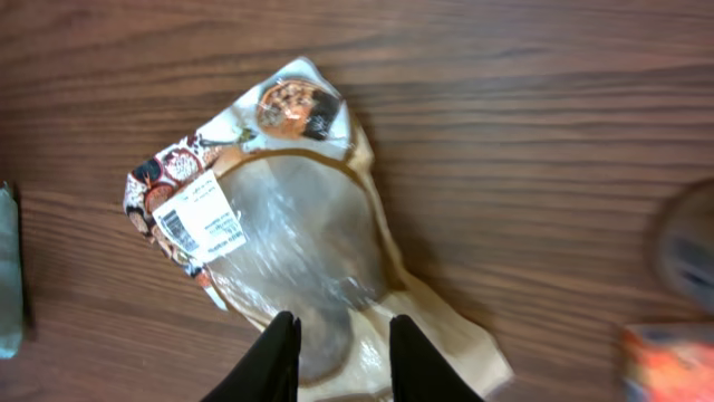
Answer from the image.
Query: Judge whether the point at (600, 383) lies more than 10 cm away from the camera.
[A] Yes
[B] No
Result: [A] Yes
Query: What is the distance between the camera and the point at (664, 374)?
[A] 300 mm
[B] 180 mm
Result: [B] 180 mm
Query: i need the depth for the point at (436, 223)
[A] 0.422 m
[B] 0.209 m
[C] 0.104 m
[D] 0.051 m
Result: [B] 0.209 m
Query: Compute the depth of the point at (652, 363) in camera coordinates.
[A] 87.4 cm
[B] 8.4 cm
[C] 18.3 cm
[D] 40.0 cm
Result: [C] 18.3 cm
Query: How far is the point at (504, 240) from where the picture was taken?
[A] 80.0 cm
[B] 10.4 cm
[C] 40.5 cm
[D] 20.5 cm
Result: [D] 20.5 cm
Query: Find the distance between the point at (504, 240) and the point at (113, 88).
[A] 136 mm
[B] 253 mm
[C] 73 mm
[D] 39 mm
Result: [B] 253 mm
